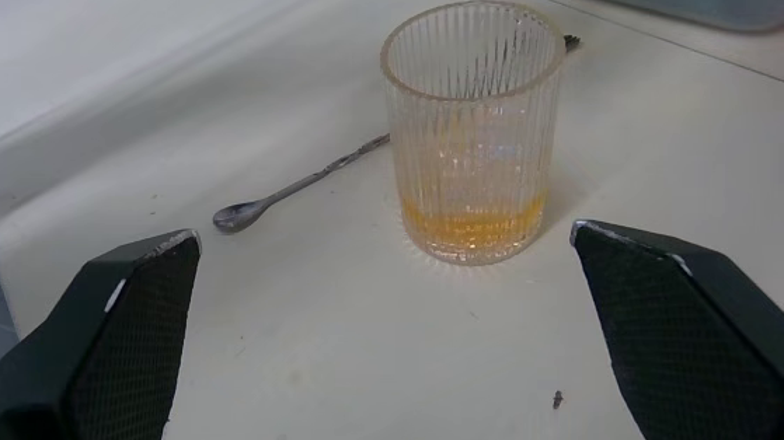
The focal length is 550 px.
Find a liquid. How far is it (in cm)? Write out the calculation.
Pixel: (457, 237)
Endpoints: (409, 231), (538, 228)
Span in the image = sqrt((538 - 409)^2 + (231 - 228)^2) = 129 px
Real span: about 5.8 cm
Distance = focal length * real span / span in the image = 550 * 5.8 / 129 = 24.7 cm
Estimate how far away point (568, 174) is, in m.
0.277
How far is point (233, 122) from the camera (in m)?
0.352
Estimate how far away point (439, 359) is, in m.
0.221
